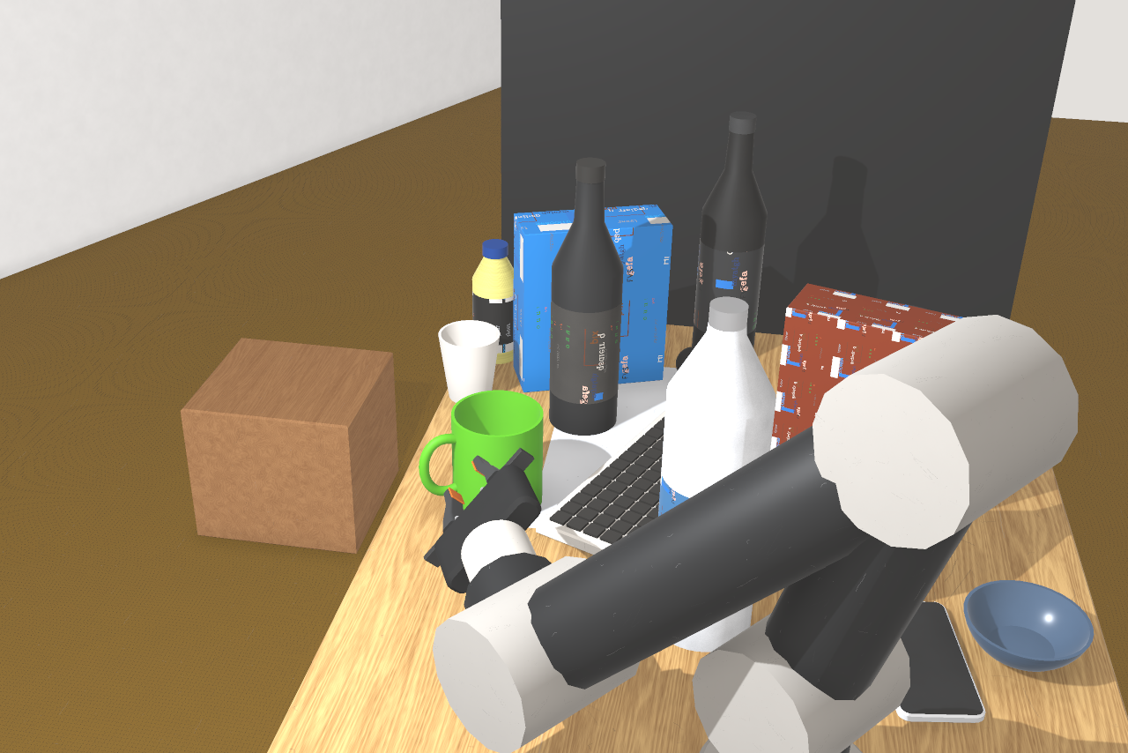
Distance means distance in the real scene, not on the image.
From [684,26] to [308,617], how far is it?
146.4 centimetres

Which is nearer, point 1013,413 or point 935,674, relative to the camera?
point 1013,413

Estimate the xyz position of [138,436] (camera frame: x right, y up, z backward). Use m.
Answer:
(-1.027, -0.144, -3.157)

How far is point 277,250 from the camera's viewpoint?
4.143 metres

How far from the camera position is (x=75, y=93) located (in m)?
3.950

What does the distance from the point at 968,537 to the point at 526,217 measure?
58.2 centimetres

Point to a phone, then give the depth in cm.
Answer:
[938, 672], 110.0 cm

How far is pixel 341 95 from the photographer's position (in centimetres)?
492.5

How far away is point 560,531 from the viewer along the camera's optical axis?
1.257 metres

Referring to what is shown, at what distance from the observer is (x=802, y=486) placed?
2.519ft

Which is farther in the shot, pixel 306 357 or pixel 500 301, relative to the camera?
pixel 306 357

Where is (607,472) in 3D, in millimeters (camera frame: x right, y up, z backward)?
(45, -98, -1343)

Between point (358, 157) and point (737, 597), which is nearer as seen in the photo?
point (737, 597)

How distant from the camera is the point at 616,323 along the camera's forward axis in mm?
1390

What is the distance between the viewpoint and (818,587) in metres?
0.816

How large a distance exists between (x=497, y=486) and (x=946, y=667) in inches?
16.11

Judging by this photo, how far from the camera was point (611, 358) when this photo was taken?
4.606 feet

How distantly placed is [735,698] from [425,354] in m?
2.730
